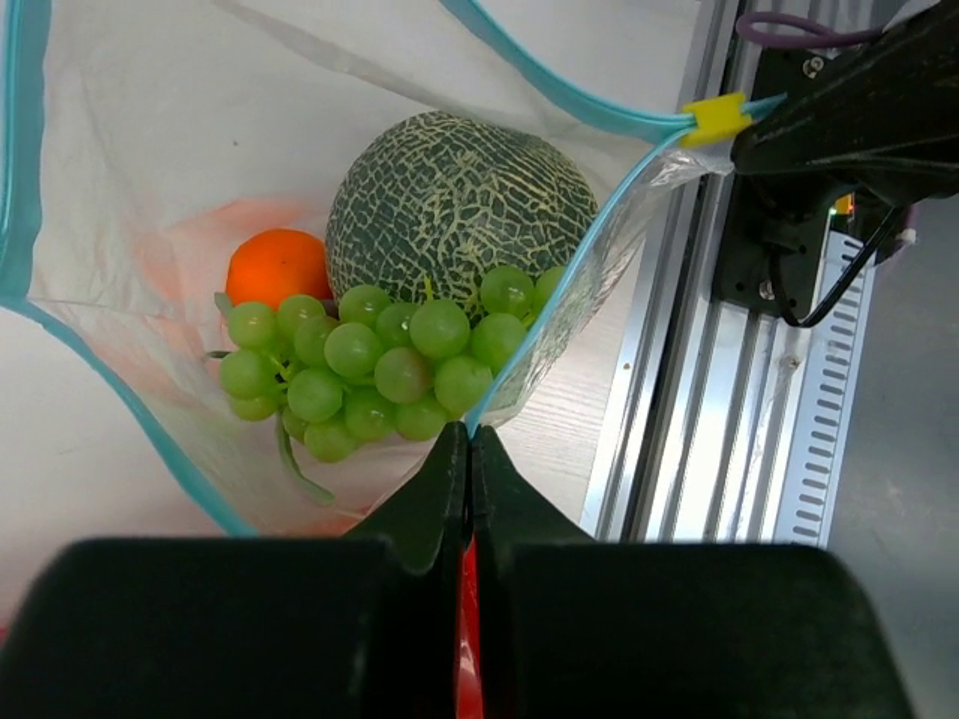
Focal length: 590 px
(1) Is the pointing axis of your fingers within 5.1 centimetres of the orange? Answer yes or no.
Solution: No.
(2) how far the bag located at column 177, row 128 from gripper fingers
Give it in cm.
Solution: 34.4 centimetres.
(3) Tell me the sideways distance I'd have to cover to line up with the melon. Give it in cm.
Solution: Left: 0.9 centimetres.
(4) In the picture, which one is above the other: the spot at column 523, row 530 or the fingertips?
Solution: The fingertips.
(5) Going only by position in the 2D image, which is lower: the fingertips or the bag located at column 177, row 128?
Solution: The fingertips.
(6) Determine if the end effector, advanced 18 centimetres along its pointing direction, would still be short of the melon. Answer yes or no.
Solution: No.
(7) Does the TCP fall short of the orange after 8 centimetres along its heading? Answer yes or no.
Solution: Yes.
